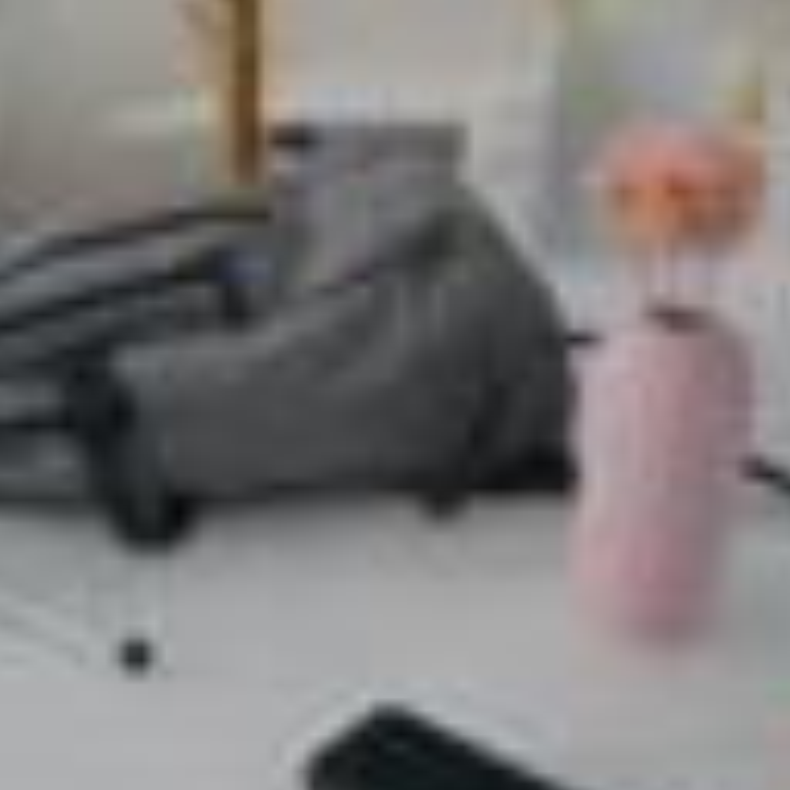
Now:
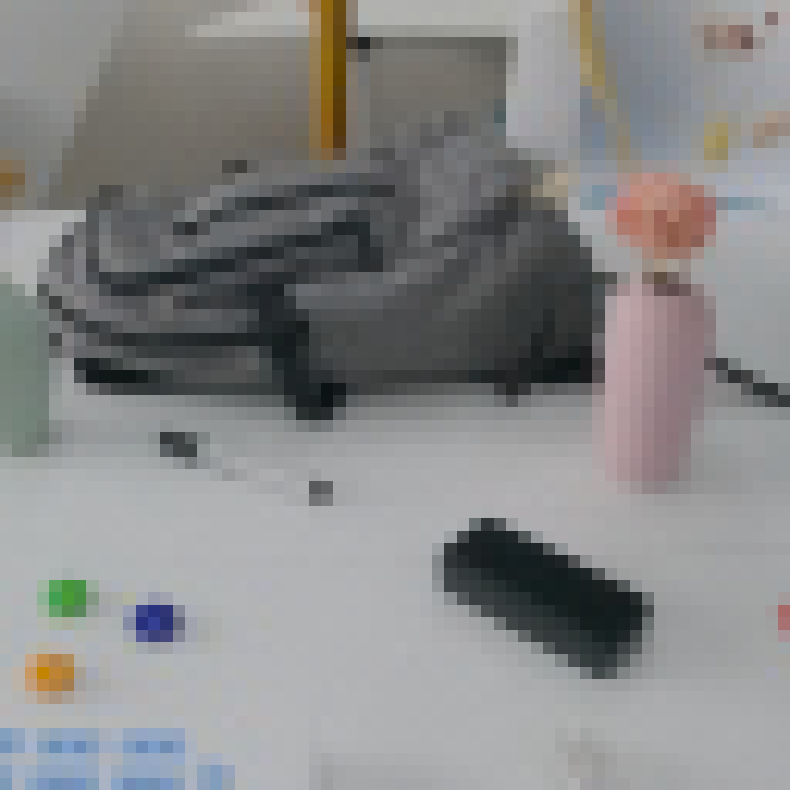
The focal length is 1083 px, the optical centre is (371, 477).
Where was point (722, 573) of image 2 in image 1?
[780, 782]
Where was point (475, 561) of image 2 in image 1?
[365, 787]
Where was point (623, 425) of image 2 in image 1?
[614, 546]
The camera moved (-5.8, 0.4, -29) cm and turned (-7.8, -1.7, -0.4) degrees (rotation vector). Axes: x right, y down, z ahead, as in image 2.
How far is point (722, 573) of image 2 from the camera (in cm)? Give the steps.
Same point in image 1: (780, 782)
Lens distortion: too large to triangulate
Depth ≈ 72.1 cm
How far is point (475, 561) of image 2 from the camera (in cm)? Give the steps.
Same point in image 1: (365, 787)
Lens distortion: too large to triangulate
Depth ≈ 67.8 cm
